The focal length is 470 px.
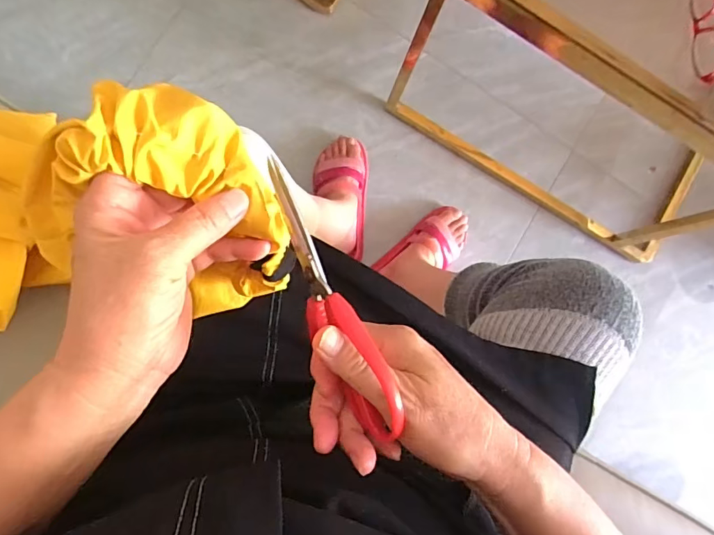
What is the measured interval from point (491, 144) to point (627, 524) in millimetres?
699

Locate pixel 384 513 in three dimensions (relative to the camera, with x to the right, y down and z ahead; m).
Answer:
(0.015, 0.129, 0.241)

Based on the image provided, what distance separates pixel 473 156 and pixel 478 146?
0.146 feet

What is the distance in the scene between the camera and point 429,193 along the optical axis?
3.080 ft

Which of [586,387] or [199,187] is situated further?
[586,387]

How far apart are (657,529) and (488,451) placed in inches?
17.71

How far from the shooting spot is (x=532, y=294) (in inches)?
18.82

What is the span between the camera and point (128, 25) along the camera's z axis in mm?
902

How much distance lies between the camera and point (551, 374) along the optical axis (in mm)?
435

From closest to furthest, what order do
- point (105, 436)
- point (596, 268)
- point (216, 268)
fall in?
point (105, 436), point (216, 268), point (596, 268)

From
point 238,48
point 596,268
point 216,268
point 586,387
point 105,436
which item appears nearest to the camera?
point 105,436

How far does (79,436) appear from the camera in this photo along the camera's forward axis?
219 millimetres

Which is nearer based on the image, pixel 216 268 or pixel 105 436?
pixel 105 436

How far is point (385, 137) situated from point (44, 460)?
82.0 centimetres

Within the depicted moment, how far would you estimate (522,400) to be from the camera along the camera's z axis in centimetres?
43.2

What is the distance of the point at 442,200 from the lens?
93.4 cm

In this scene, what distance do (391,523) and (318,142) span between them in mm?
762

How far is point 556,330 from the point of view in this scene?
0.45 meters

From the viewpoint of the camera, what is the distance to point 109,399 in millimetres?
218

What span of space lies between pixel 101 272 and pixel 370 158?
0.76 m

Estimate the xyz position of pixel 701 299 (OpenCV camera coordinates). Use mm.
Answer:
(732, 69, 992)

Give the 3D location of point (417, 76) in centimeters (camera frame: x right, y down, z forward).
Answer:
(12.0, -37.5, 93.9)

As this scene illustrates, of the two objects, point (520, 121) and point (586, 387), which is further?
point (520, 121)
